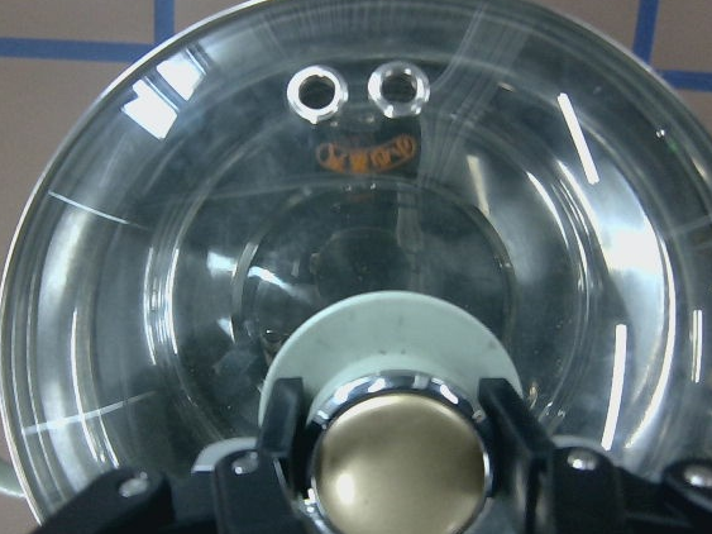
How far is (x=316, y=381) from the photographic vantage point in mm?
149

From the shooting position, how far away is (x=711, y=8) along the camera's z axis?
0.978ft

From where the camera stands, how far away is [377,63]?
0.622 ft

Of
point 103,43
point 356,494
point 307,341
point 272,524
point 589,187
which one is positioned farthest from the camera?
point 103,43

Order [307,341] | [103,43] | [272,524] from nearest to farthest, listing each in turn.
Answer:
[272,524] < [307,341] < [103,43]

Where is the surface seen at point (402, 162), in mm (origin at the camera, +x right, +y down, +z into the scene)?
(16, -36, 204)

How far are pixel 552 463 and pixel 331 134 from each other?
130mm

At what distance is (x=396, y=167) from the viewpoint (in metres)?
0.205

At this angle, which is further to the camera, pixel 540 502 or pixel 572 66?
pixel 572 66

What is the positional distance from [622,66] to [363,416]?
12.8cm

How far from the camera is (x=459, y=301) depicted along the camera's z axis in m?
0.220

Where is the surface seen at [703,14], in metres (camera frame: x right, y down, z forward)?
(0.175, -0.127, 0.299)

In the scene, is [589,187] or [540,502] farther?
[589,187]

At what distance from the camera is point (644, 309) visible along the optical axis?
0.662 ft

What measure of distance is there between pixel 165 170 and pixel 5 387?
3.29 inches

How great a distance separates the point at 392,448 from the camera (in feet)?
0.417

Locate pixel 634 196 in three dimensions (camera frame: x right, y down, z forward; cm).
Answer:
(9.0, -2.3, 19.1)

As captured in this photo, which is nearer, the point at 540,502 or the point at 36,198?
the point at 540,502

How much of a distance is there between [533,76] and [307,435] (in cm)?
12.8

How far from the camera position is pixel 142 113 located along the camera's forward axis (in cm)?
18.3

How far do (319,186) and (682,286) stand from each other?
0.124 metres

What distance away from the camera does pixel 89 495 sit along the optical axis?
100 mm

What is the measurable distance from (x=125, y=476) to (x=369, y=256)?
0.401 feet
